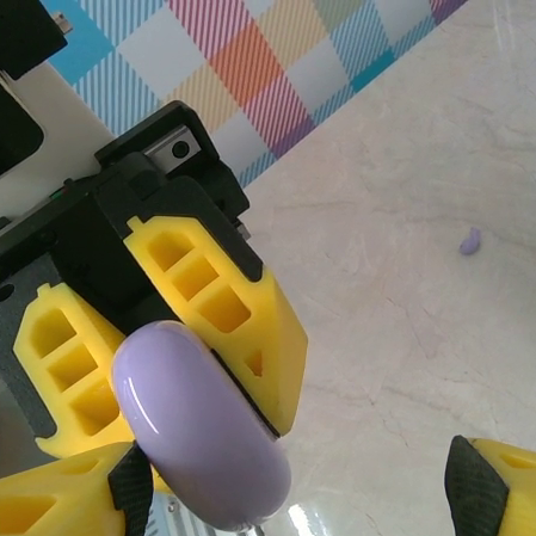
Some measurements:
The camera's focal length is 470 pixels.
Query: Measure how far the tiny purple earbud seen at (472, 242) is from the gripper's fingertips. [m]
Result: 0.43
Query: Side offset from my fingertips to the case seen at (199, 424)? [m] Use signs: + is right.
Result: -0.02
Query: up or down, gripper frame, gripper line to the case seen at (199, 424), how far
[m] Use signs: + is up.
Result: 0.01
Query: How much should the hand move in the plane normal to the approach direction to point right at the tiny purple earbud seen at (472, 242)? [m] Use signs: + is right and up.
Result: [0.18, -0.10]
